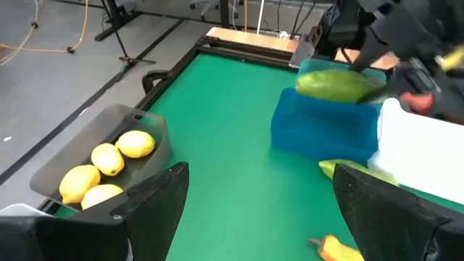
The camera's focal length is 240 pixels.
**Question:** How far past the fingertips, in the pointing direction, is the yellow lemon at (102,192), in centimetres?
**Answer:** approximately 20.4 cm

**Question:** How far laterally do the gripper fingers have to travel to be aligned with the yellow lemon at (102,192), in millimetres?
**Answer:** left: 211 mm

